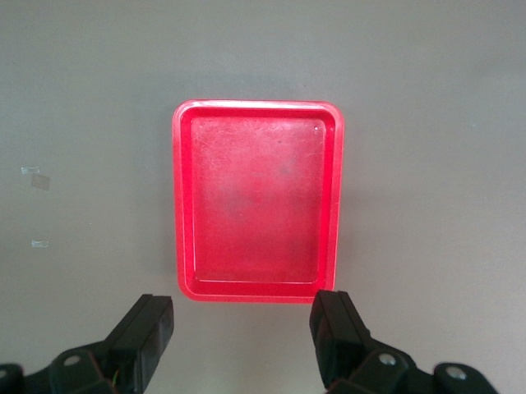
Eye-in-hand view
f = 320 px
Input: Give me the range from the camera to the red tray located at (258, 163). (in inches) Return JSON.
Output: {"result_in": 20.7}
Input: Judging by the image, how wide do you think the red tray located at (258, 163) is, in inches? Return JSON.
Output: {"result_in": 10.3}
